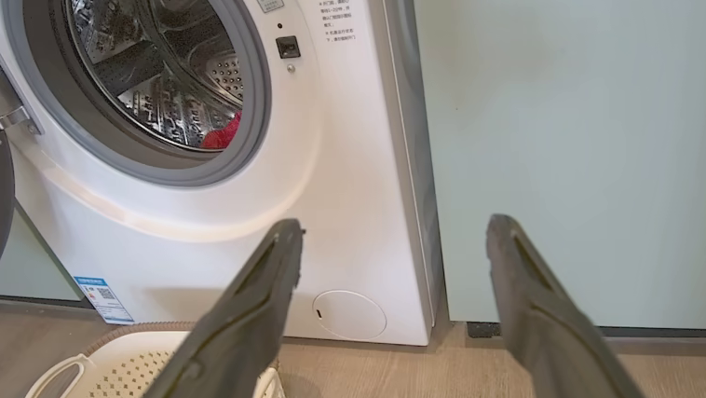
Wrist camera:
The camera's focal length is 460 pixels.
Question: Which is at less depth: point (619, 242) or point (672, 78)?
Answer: point (672, 78)

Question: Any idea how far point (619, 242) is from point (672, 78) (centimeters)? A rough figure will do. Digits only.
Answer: 20

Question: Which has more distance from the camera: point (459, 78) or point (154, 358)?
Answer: point (154, 358)

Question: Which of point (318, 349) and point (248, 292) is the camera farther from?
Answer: point (318, 349)

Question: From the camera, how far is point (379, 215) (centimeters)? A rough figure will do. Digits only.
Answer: 56

